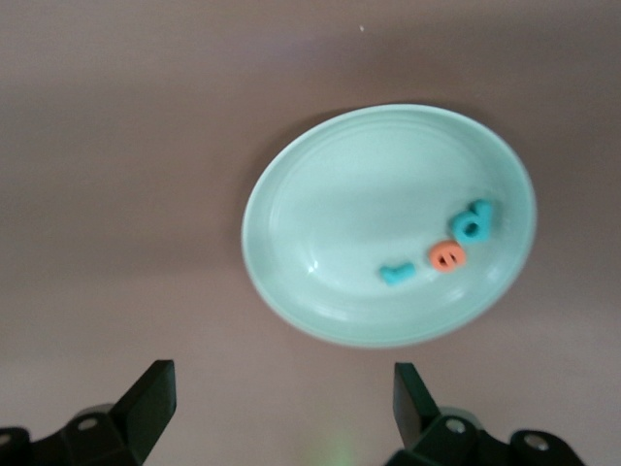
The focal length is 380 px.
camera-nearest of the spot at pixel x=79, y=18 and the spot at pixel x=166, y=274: the spot at pixel x=79, y=18
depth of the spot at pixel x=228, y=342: 14 inches
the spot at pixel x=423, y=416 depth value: 4 inches
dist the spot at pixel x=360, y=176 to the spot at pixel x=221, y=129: 4 inches
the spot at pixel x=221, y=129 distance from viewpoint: 10 inches
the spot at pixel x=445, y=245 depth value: 11 inches
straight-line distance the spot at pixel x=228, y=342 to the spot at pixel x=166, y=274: 4 inches
